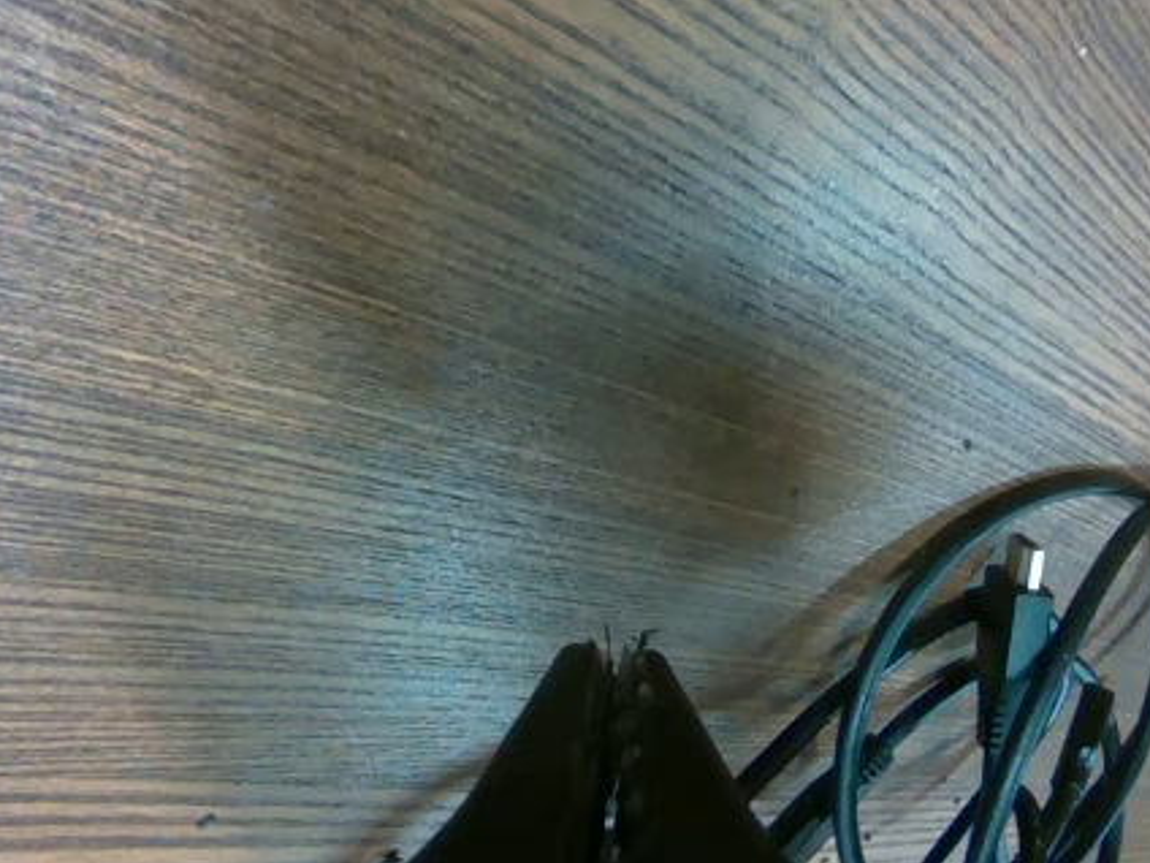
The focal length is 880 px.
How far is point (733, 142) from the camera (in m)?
0.12
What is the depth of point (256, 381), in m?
0.11
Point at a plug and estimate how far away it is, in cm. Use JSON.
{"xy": [1015, 606], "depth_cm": 19.6}
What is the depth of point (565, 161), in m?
0.11
